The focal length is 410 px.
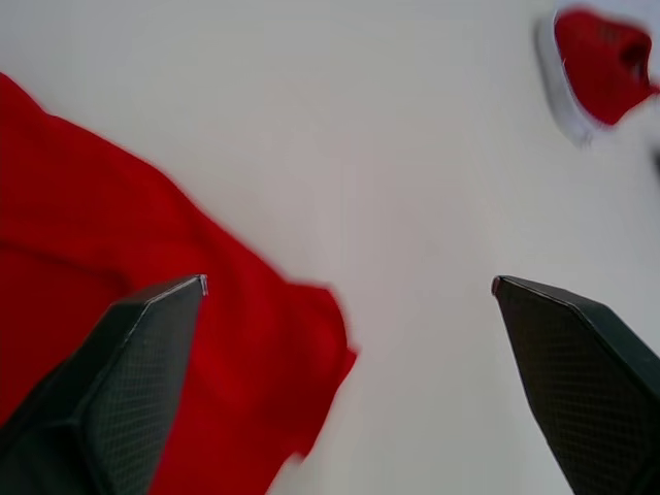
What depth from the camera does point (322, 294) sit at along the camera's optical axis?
18.0cm

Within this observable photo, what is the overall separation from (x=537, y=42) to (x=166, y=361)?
1.398 ft

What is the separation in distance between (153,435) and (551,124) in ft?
1.251

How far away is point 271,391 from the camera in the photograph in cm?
15.5

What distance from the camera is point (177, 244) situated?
162mm

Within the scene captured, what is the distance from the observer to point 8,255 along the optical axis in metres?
0.138

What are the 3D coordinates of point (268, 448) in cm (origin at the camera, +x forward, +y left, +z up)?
(14.5, 2.2, -7.4)

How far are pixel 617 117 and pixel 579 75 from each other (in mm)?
47

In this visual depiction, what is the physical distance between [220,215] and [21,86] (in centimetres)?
9.3

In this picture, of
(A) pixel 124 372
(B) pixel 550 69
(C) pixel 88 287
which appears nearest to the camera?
(A) pixel 124 372

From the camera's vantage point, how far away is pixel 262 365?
15.7 cm

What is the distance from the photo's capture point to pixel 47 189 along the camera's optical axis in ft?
0.491

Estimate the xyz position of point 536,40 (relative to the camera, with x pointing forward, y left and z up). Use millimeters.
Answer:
(375, -193, 191)

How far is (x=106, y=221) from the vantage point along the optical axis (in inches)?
6.06

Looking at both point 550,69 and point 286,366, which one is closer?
point 286,366

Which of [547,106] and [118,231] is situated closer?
[118,231]

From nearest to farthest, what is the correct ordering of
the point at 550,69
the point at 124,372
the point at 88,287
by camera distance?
1. the point at 124,372
2. the point at 88,287
3. the point at 550,69

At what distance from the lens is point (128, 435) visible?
6.2 centimetres

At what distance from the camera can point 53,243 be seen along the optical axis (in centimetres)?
14.3

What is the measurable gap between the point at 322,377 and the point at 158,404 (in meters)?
0.100

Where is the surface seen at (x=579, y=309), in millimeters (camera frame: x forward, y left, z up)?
(70, -44, -12)

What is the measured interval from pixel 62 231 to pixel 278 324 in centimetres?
8.8

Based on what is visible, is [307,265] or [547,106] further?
[547,106]
